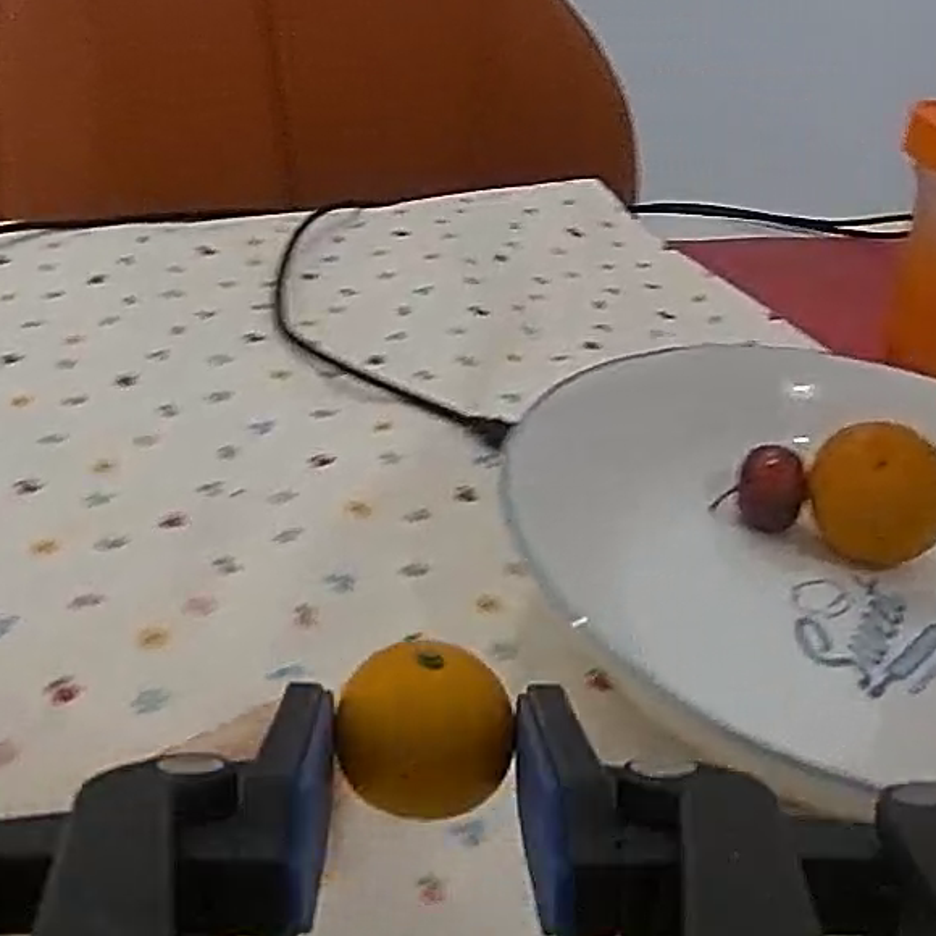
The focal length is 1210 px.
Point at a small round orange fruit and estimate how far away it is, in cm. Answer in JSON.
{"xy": [422, 717], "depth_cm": 14.4}
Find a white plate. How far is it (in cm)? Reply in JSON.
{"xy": [798, 665], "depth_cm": 29.4}
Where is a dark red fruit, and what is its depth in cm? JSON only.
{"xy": [770, 491], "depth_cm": 33.7}
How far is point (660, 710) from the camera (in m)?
0.237
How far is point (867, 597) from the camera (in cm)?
32.3
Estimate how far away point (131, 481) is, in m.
0.346
